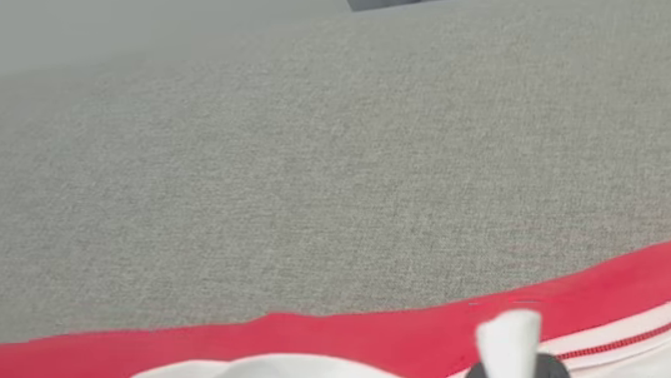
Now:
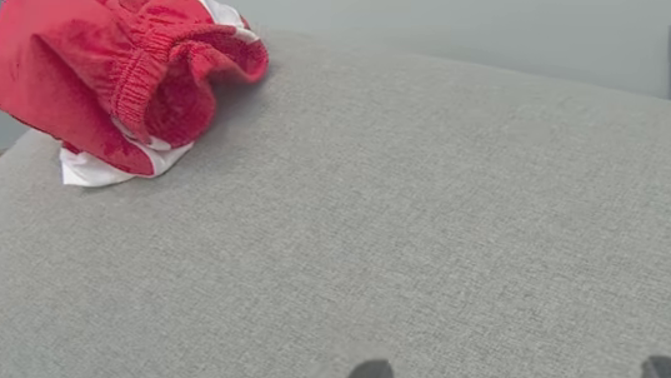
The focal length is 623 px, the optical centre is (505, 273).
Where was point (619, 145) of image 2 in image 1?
[222, 56]
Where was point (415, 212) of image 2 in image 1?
[38, 164]
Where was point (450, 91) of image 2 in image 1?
[86, 67]
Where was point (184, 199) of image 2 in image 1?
out of view
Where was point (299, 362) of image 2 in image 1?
out of view
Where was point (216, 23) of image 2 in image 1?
out of view
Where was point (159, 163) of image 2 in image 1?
out of view
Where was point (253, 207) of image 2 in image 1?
out of view
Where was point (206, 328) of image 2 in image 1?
out of view
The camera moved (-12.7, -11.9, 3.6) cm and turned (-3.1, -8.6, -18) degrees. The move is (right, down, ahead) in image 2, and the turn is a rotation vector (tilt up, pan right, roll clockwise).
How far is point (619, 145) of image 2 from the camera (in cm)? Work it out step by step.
In image 1: (222, 56)
Lens distortion: small
Without the rotation = (222, 56) rotated by (3.1, 8.6, 18) degrees = (404, -33)
Shift in x = 404 − 619 = -215 px
Pixels from centre = 404 − 505 = -101 px
Depth = (focal length × move right − pixels from centre × move ahead) / shift = (623 × (-12.7) − (-101) × 3.6) / (-215) = (-7912.1 − (-363.6)) / (-215) = -7548.5 / (-215) = 35.1 cm
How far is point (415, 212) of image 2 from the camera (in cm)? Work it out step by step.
In image 1: (38, 164)
Lens distortion: too large to triangulate
Estimated depth ≈ 33.8 cm
